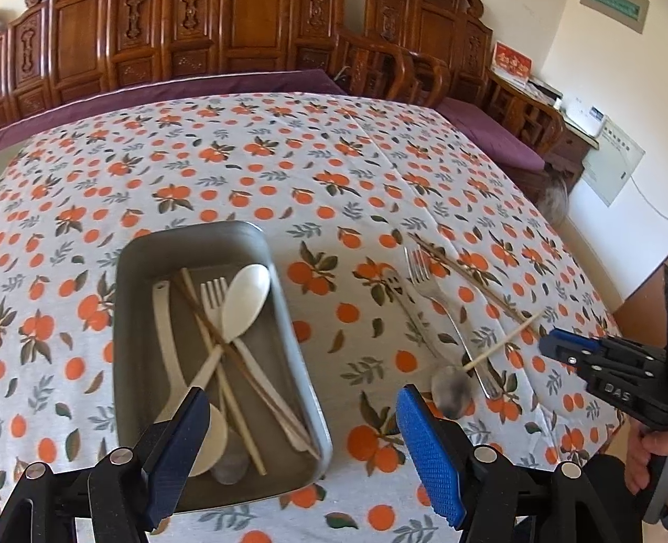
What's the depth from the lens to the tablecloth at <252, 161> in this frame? That's 41.7 cm.
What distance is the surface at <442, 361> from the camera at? Roughly 27.4 cm.
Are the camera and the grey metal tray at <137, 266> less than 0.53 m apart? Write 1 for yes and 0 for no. 1
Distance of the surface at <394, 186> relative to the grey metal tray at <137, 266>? I'd say 34.3 cm.
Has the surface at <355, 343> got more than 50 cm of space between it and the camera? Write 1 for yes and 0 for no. 0
